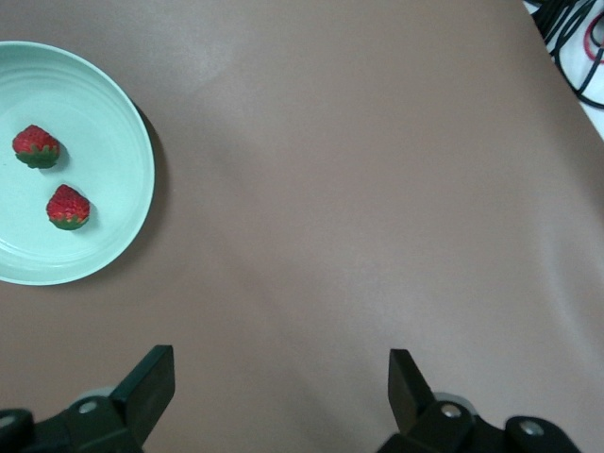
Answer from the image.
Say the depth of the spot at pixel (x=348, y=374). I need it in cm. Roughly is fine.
Approx. 37 centimeters
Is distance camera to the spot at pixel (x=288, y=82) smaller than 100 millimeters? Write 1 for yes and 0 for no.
0
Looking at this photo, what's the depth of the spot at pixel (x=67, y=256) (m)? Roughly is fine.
Approx. 0.32 meters
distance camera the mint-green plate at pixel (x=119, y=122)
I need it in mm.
Approx. 318 millimeters
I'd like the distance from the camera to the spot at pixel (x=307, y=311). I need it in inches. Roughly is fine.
Approx. 14 inches
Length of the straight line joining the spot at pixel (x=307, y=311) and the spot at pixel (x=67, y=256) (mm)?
Approx. 225 millimeters
